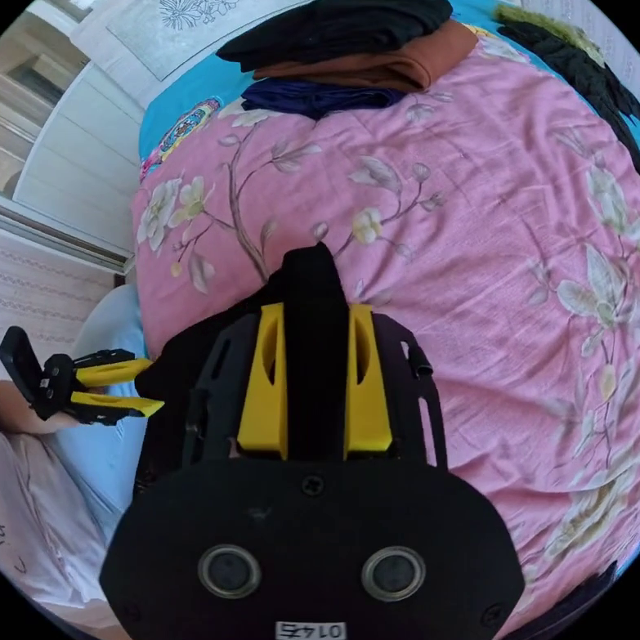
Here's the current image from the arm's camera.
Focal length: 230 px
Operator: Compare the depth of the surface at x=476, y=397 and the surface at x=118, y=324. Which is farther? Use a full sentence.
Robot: Of the two, the surface at x=476, y=397 and the surface at x=118, y=324, the farther is the surface at x=118, y=324.
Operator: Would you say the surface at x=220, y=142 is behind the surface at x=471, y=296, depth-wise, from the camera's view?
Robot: yes
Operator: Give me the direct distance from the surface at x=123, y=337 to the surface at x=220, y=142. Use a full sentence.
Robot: Going straight from the surface at x=123, y=337 to the surface at x=220, y=142 covers 33.0 centimetres.
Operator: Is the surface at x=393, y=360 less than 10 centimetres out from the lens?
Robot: yes
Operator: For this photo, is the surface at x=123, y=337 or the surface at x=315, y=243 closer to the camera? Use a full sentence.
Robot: Looking at the surface at x=123, y=337 and the surface at x=315, y=243, the camera sits closer to the surface at x=315, y=243.
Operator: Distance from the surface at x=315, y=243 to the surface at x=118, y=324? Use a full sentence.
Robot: A straight line from the surface at x=118, y=324 to the surface at x=315, y=243 would be 36.2 centimetres long.
